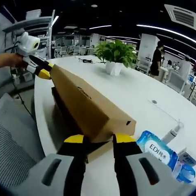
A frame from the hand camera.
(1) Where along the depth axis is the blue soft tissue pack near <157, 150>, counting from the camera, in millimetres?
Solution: 177 mm from the camera.
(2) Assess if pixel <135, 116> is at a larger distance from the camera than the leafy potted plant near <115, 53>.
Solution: no
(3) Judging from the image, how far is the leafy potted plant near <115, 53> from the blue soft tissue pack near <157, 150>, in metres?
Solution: That's roughly 0.620 m.
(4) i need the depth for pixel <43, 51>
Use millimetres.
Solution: The depth is 1662 mm.
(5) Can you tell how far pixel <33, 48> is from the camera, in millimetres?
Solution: 195 mm from the camera.
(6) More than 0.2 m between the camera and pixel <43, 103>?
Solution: yes
